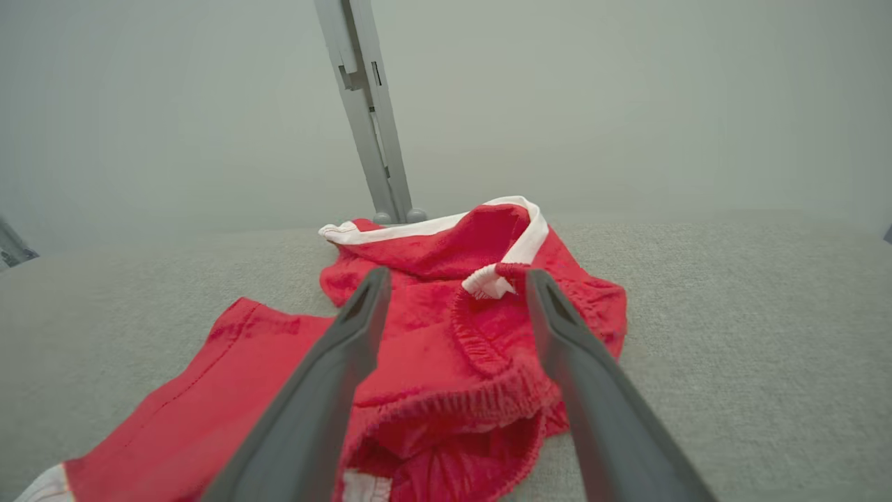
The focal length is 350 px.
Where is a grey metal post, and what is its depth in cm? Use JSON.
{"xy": [363, 111], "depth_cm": 57.9}
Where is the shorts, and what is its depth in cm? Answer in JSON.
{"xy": [432, 335], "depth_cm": 19.4}
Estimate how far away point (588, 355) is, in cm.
7.5
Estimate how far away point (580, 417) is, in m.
0.068
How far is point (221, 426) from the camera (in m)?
0.176
